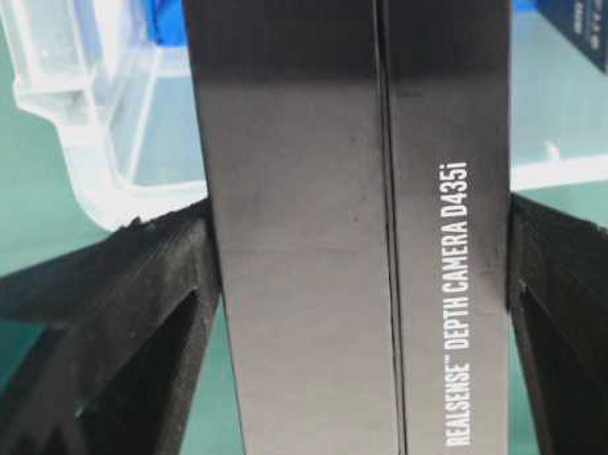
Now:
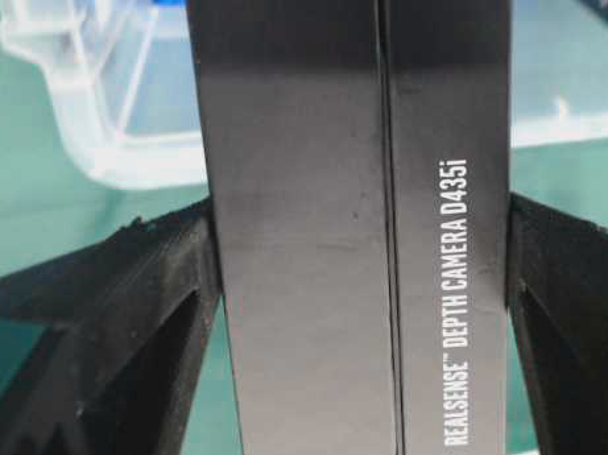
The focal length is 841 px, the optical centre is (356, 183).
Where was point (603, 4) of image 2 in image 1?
[593, 47]
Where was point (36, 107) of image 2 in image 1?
[41, 141]
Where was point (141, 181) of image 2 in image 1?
hidden
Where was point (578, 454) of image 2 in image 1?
on the gripper
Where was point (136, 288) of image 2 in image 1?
on the gripper
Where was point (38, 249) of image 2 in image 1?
hidden
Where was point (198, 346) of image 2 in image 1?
on the gripper
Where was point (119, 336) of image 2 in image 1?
on the gripper
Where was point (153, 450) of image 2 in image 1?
on the gripper
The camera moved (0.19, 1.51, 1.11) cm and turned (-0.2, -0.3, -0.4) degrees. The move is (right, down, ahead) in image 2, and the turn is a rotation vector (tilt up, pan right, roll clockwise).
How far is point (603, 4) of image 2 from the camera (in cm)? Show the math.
In image 1: (593, 47)
Lens distortion: small
Without the rotation = (593, 47) rotated by (0.2, 0.3, 0.4) degrees = (599, 45)
Parallax in y = 45 - 4 = 41 px
Pixels from centre = 45 - 183 = -138 px
Depth = (focal length × move down - pixels from centre × move ahead) / parallax = (841 × 1.51 - (-138) × 1.11) / 41 = (1269.91 - (-153.18)) / 41 = 1423.09 / 41 = 34.7 cm
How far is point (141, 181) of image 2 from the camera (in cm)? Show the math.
In image 1: hidden, so can't triangulate
Depth by eye ≈ 28.8 cm
